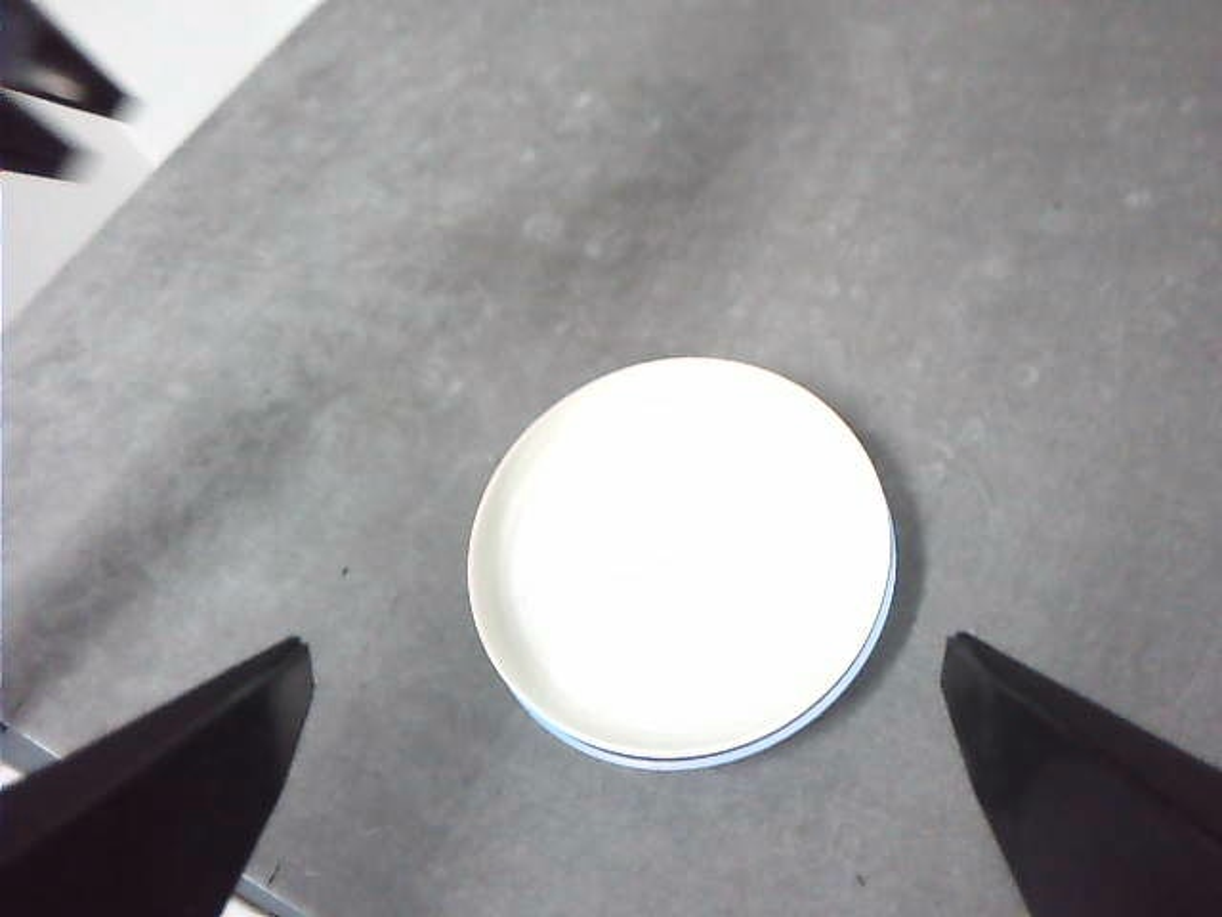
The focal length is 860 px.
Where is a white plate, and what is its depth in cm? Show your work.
Position in the image: (680, 572)
Endpoints: (492, 658), (871, 468)
Size in pixels = √((871 - 492)² + (658 - 468)²) = 424 px
Actual size ≈ 20.2 cm
Depth = focal length × actual size / size in pixels = 860 × 20.2 / 424 = 41.0 cm
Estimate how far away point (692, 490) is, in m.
0.455
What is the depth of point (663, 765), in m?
0.379
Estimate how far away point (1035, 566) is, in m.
0.389
